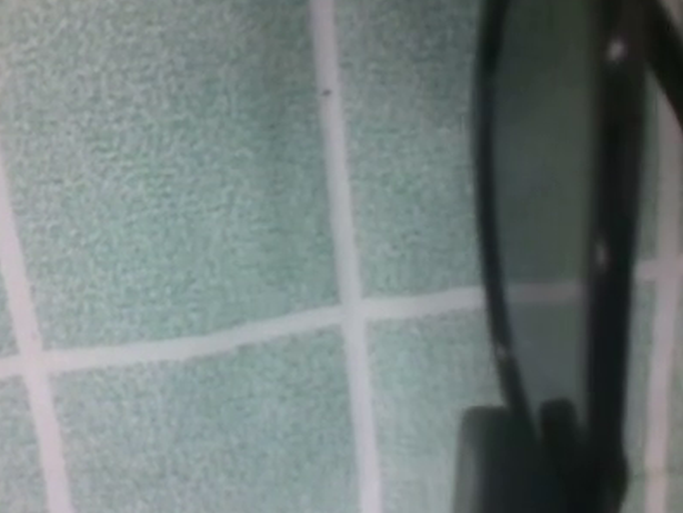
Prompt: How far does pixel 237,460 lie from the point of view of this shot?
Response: Its depth is about 13.3 centimetres.

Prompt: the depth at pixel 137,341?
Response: 12.6 centimetres.

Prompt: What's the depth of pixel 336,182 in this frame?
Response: Pixel 336,182 sits about 12.4 centimetres away.

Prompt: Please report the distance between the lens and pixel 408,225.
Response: Approximately 12.8 centimetres.

